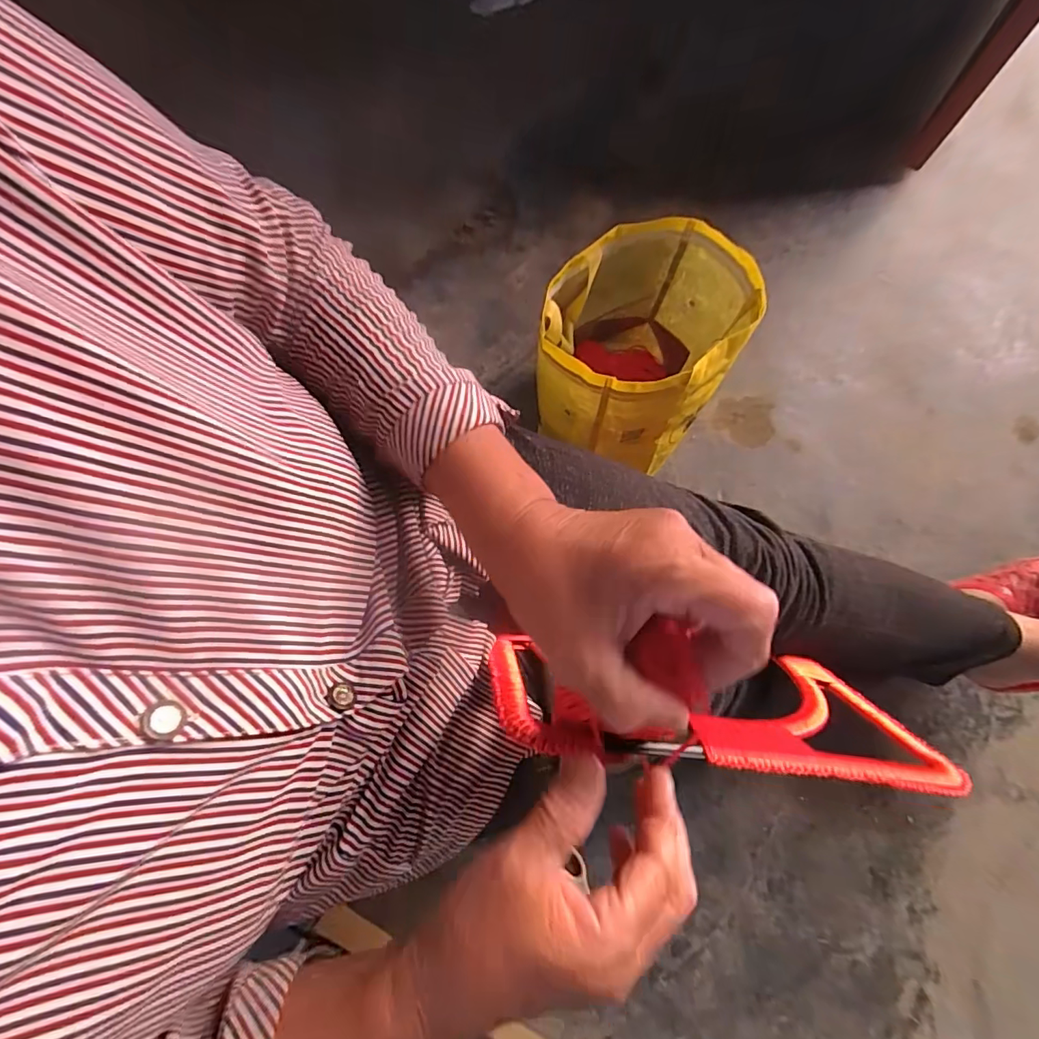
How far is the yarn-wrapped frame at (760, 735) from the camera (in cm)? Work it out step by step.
Edges: (496, 714), (954, 763)
Real size ≈ 33.9 cm
Size in pixels = √((954 − 496)² + (763 − 714)²) = 461 px
Focal length ≈ 490 px
Depth = focal length × real size ÷ size in pixels = 490 × 33.9 ÷ 461 = 36.0 cm
